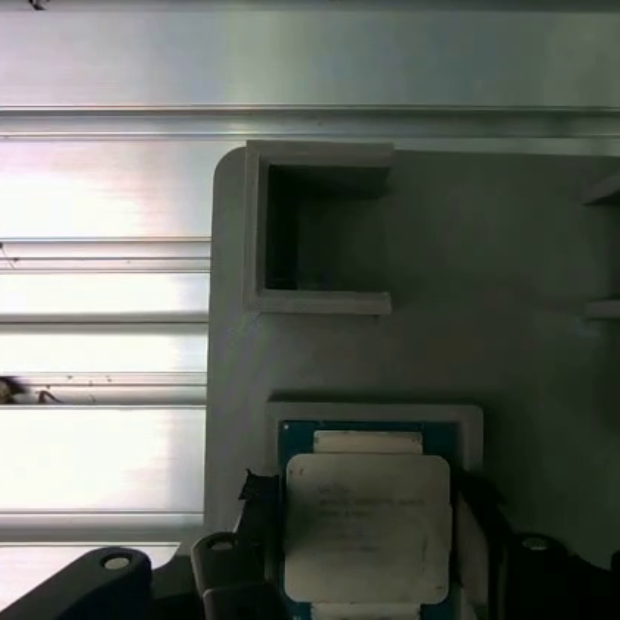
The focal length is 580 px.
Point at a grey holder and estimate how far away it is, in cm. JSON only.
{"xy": [300, 185], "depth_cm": 15.2}
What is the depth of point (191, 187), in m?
0.17
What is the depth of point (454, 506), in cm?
15.0
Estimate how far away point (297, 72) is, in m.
0.18
